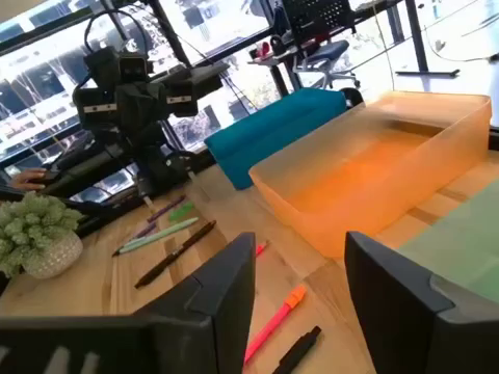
Question: If this photo were rotated 90 degrees clockwise, would the pink pen at (294, 297) be below or above the black pen at (154, 273)?
Answer: Below

Question: Suppose the pink pen at (294, 297) gets packed so it sits right over the black pen at (154, 273). In the photo, does the pink pen at (294, 297) move right or left?
Answer: Left

